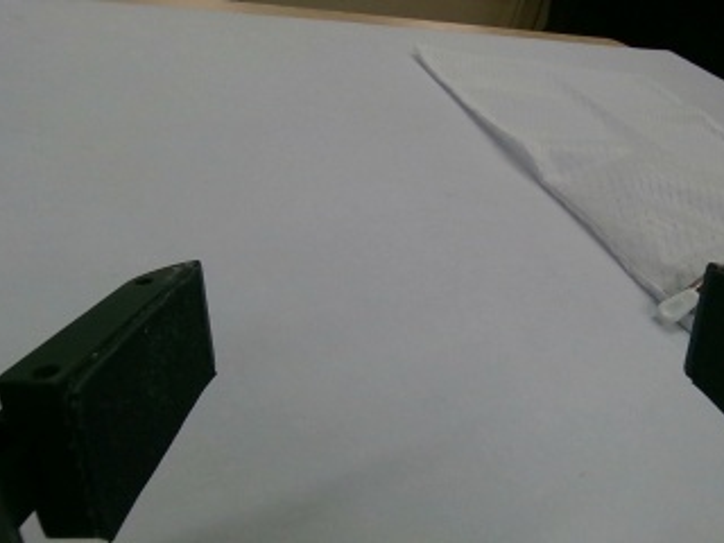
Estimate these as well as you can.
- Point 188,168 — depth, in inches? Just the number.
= 9.6
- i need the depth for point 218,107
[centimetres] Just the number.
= 29.0
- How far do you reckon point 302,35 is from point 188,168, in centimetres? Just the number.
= 20.9
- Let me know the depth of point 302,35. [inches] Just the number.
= 15.6
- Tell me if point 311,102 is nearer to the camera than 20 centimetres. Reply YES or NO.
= NO
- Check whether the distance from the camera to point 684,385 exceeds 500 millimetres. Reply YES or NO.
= NO
